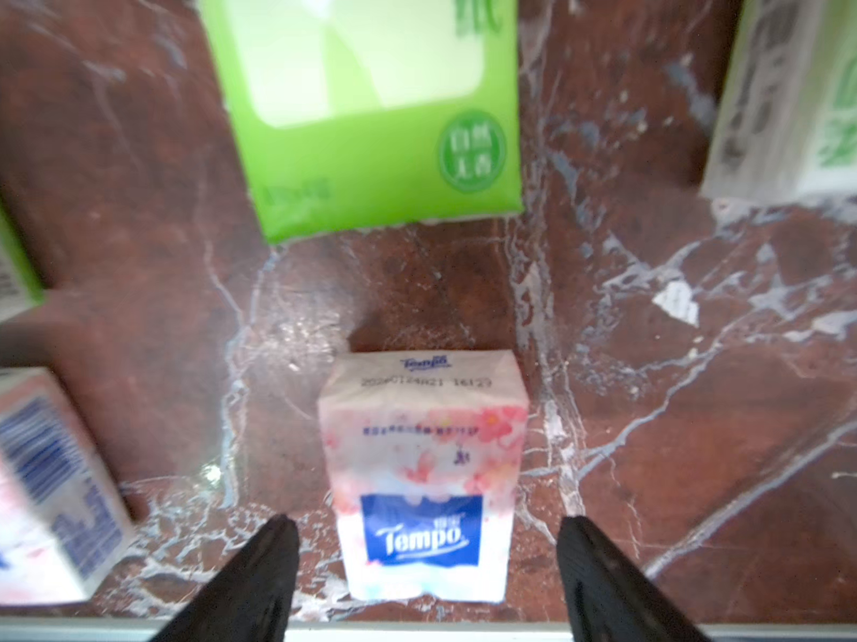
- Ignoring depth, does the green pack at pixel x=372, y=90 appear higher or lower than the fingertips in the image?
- In the image, the green pack at pixel x=372, y=90 appears higher than the fingertips.
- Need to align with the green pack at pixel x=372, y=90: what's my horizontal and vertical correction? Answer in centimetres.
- You'd go 1.0 cm to the left and 9.3 cm up.
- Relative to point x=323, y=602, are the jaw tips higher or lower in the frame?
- The jaw tips are higher in the frame.
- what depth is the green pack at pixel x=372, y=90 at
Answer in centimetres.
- That's 6.1 cm.
